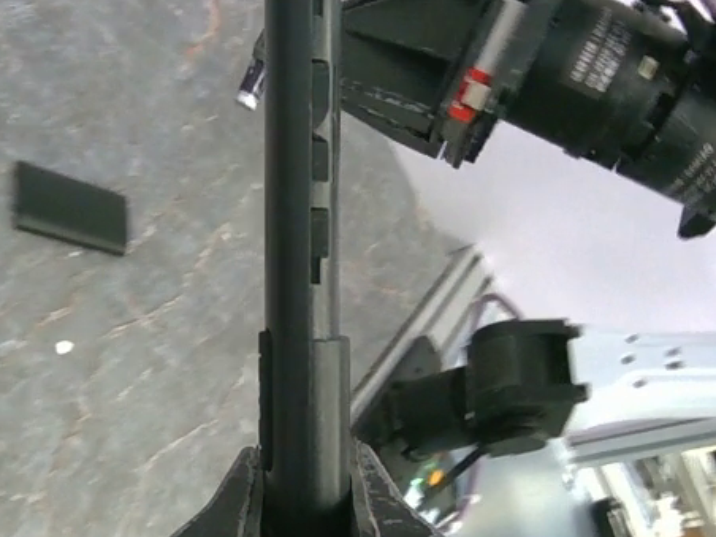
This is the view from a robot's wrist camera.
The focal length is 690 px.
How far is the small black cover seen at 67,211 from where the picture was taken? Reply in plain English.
The depth of the small black cover seen at 67,211 is 36.6 centimeters.

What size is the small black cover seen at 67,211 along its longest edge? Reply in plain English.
The maximum extent of the small black cover seen at 67,211 is roughly 6.3 centimeters.

